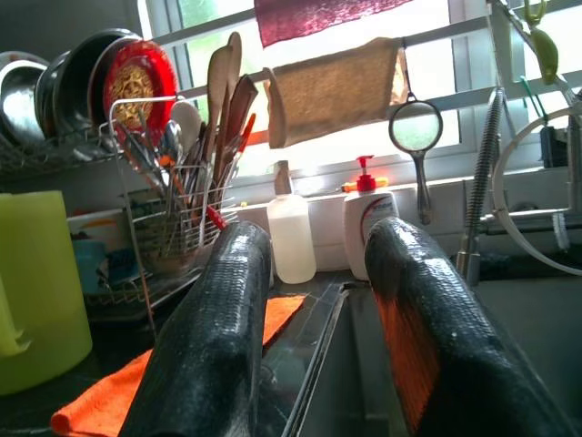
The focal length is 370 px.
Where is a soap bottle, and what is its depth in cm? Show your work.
Position in the image: (287, 209)
Edge pixels: (280, 161), (297, 283)
Size in pixels = sqrt((297 - 280)^2 + (283 - 161)^2) = 123 px
Physical size ≈ 20.0 cm
Distance = focal length * physical size / size in pixels = 370 * 20.0 / 123 = 60.2 cm
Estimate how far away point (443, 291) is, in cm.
6.3
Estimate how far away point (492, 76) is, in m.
0.576
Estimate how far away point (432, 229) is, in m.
0.572
